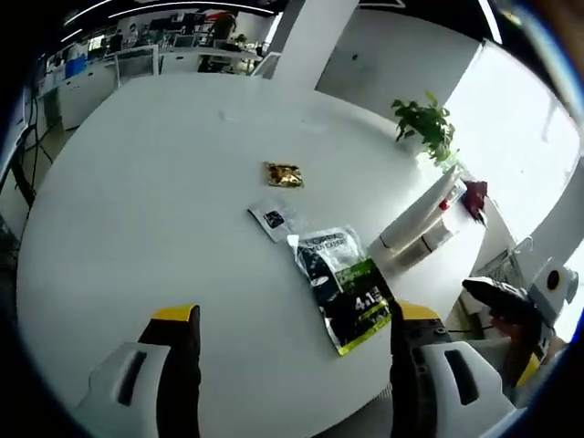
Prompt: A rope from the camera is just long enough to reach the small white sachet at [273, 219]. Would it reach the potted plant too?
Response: no

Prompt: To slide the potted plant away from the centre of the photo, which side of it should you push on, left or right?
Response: left

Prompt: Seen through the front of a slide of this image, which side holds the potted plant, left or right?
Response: right

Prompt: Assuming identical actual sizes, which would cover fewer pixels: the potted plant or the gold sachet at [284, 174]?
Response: the potted plant

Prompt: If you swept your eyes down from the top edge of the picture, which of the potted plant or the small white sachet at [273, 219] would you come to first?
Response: the potted plant

